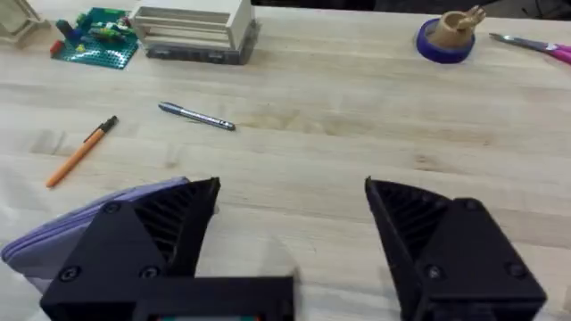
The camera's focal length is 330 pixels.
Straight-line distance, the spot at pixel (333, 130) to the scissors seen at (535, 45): 40 centimetres.
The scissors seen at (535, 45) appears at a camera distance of 58 centimetres.
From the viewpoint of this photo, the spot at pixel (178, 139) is 53 centimetres away.
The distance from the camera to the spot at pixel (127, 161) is 51 centimetres.
